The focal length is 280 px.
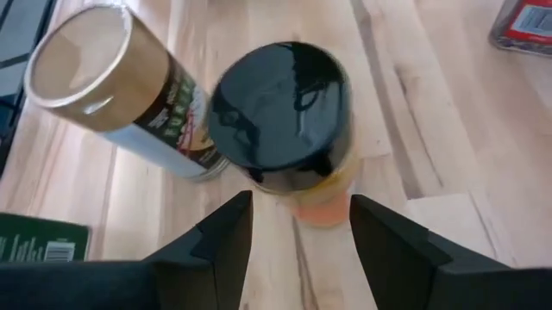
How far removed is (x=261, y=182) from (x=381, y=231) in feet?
0.124

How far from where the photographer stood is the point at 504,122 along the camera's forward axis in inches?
6.48

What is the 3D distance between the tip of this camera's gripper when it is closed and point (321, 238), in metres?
0.071

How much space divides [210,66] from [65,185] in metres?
0.168

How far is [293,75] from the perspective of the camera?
82 mm

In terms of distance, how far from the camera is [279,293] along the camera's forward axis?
0.544 ft

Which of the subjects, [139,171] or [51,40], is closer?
[51,40]

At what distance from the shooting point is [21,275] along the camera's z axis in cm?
3.5

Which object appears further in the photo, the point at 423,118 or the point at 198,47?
the point at 198,47

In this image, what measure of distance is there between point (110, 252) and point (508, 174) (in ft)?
0.879

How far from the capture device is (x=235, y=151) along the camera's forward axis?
0.080 meters

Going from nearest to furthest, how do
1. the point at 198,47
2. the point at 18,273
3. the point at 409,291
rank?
the point at 18,273 → the point at 409,291 → the point at 198,47

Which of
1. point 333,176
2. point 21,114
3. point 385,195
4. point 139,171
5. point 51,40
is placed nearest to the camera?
point 333,176

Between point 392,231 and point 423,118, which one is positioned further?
point 423,118

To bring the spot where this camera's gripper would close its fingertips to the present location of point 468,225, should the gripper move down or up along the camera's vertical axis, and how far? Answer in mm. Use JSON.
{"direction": "down", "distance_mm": 19}

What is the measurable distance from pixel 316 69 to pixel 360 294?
0.130 metres

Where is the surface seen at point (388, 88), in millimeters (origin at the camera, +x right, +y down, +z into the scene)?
(77, -48, 194)

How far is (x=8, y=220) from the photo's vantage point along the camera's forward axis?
17.3 centimetres

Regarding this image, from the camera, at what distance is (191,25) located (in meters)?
0.280

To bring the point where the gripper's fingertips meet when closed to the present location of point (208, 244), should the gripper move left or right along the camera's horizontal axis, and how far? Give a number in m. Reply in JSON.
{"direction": "left", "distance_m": 0.027}

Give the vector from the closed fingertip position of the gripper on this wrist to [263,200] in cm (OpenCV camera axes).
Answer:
(-2.0, 1.1, 8.1)

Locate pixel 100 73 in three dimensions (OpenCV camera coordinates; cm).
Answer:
(-7.2, -3.4, 11.3)

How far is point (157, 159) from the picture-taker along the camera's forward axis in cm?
16.4

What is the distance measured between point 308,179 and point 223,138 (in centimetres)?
2.8

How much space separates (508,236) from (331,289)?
0.097m

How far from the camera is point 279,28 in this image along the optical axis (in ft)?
0.799

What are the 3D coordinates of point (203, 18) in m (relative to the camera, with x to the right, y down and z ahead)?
(-0.073, -0.139, 0.278)
